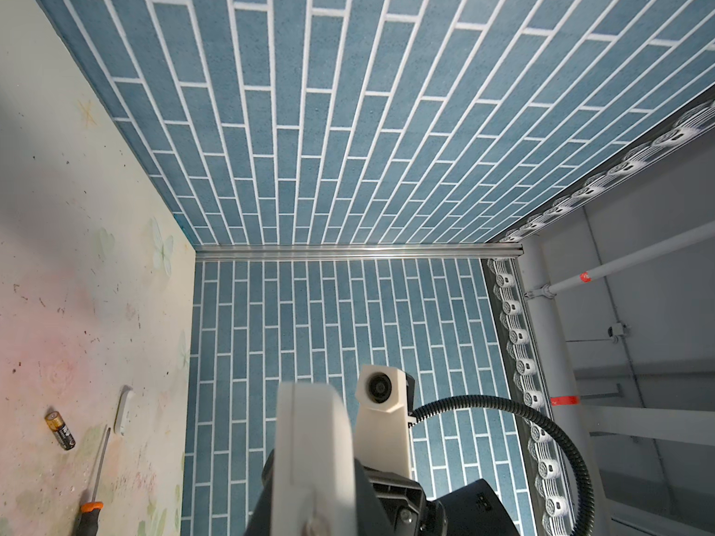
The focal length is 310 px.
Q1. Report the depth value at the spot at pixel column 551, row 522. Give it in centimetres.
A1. 78.0 centimetres.

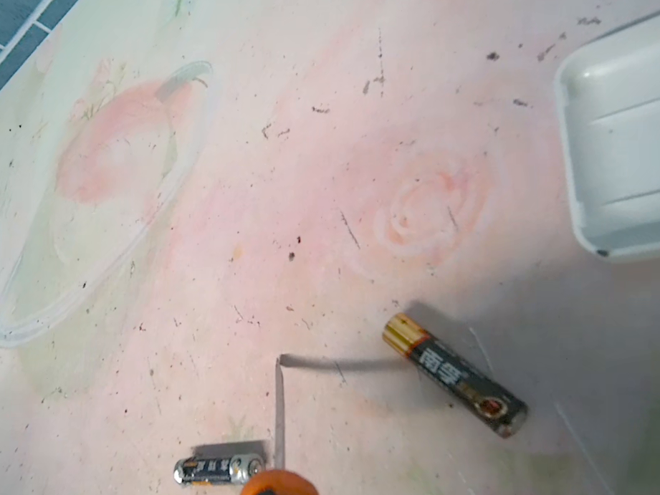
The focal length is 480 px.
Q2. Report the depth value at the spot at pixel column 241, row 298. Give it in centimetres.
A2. 20.6 centimetres.

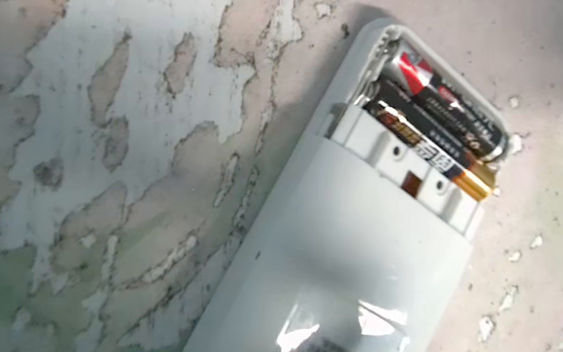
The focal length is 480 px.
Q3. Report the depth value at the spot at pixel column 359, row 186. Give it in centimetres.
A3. 11.1 centimetres.

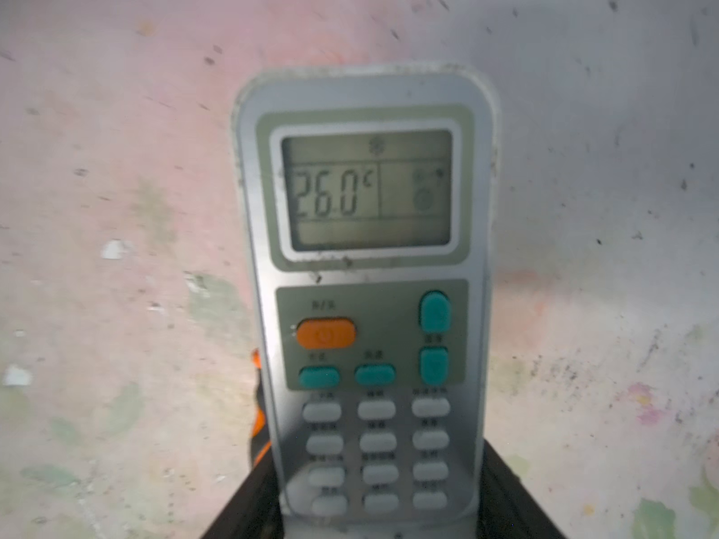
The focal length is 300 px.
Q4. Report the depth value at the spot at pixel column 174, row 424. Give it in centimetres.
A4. 18.3 centimetres.

